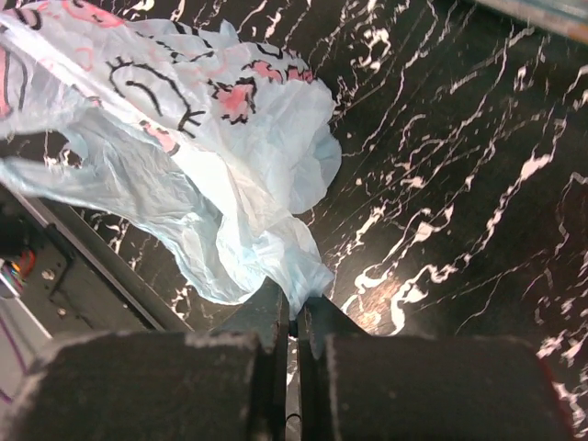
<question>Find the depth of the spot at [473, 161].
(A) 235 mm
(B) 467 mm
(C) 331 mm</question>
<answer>C</answer>
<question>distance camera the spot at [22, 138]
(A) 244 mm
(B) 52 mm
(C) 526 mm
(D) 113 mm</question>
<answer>C</answer>
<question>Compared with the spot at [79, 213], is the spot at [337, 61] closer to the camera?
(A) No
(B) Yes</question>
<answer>B</answer>
